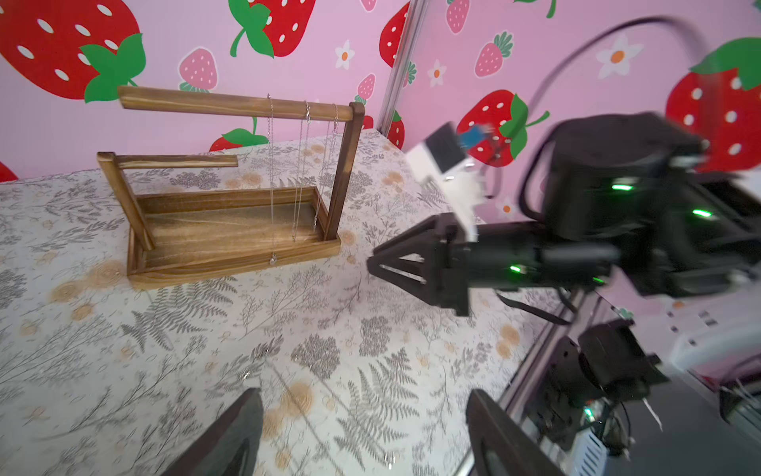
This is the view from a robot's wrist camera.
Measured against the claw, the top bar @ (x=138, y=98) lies left.
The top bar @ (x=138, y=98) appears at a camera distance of 9.0 in.
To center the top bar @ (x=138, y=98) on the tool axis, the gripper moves 7.8 in to the left and 3.6 in up.
